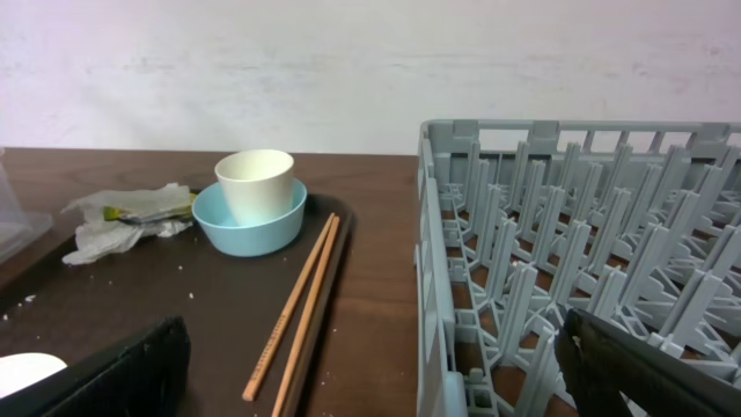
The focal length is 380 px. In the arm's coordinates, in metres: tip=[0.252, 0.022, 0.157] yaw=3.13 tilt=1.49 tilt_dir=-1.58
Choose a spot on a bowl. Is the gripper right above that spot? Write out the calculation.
Bowl: pixel (240, 241)
Going straight down, the gripper lands: below the image
Offset right in the image ≈ -0.130 m
Offset up in the image ≈ 0.237 m
Image right, in the arm's axes = (cos(yaw), sin(yaw)) = (cos(3.13), sin(3.13)) = (-1.000, 0.012)
Image up, in the arm's axes = (-sin(yaw), cos(yaw)) = (-0.012, -1.000)
Move = offset right × image right + offset up × image up = -0.130 × (-1.000, 0.012) + 0.237 × (-0.012, -1.000) = (0.127, -0.239) m
Target = tip + move = (0.252, 0.022) + (0.127, -0.239) = (0.379, -0.217) m
Length of the move = √(0.127² + (-0.239)²) = 0.271 m
Lined up (within 0.02 m)? 0.271 ≥ 0.02, so no
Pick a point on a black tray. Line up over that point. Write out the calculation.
Black tray: pixel (101, 299)
Going straight down, the gripper lands: below the image
Offset right in the image ≈ -0.248 m
Offset up in the image ≈ 0.186 m
Image right, in the arm's axes = (cos(yaw), sin(yaw)) = (cos(3.13), sin(3.13)) = (-1.000, 0.012)
Image up, in the arm's axes = (-sin(yaw), cos(yaw)) = (-0.012, -1.000)
Move = offset right × image right + offset up × image up = -0.248 × (-1.000, 0.012) + 0.186 × (-0.012, -1.000) = (0.246, -0.189) m
Target = tip + move = (0.252, 0.022) + (0.246, -0.189) = (0.498, -0.167) m
Length of the move = √(0.246² + (-0.189)²) = 0.310 m
Lined up before the move (within 0.02 m)? 0.310 ≥ 0.02, so no
